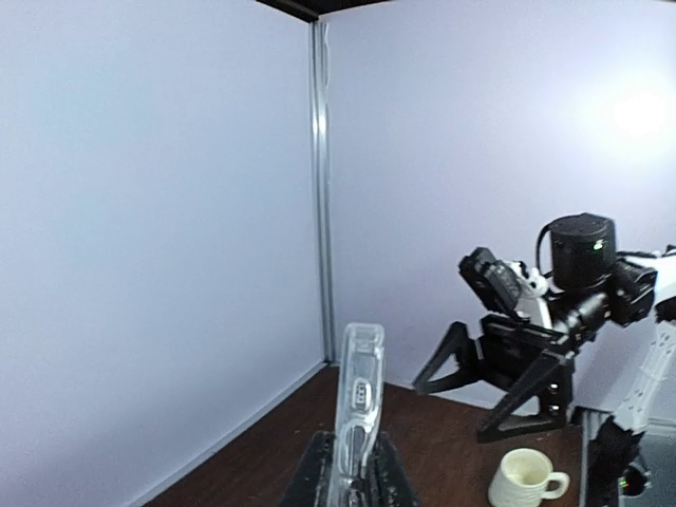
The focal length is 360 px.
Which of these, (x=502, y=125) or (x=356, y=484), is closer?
(x=356, y=484)

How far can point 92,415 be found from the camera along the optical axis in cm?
44.3

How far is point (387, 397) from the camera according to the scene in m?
0.834

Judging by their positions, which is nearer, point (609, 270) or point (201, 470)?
point (609, 270)

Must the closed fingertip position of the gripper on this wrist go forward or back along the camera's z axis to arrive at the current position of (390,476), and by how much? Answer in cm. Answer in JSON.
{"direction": "back", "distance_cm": 2.5}

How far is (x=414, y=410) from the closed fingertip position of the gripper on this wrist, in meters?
0.761

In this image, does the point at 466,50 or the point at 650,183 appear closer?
the point at 650,183

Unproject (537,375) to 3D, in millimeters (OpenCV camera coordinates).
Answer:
(133, 78, 217)

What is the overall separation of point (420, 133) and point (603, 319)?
1.925ft

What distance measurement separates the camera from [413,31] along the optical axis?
0.683 m

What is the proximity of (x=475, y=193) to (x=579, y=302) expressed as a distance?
19.00 inches

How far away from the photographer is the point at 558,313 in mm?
278

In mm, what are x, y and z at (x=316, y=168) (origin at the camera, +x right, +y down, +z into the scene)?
(-80, -248, 894)

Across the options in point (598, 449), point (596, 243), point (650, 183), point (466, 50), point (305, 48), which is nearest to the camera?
point (596, 243)

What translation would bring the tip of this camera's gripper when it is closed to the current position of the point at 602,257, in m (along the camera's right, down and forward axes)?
(0.228, -0.060, 0.170)

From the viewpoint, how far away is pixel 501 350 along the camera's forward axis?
29.8cm

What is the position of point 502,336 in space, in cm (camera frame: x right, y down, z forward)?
(14.0, 6.5, 29.6)

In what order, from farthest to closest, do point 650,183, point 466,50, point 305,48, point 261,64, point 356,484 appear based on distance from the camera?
1. point 305,48
2. point 261,64
3. point 466,50
4. point 650,183
5. point 356,484

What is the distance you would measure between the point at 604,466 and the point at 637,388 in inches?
6.64

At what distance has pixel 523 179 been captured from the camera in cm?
66.0

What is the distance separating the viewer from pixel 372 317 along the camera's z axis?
3.112ft

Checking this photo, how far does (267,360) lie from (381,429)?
0.312m

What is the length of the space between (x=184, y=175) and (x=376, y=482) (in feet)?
2.043

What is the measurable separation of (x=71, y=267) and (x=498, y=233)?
2.608 feet

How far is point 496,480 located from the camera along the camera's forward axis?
0.498 metres

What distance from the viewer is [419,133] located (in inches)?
29.55

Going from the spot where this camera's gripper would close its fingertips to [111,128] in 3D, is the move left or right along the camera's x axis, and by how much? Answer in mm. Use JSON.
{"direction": "left", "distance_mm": 366}
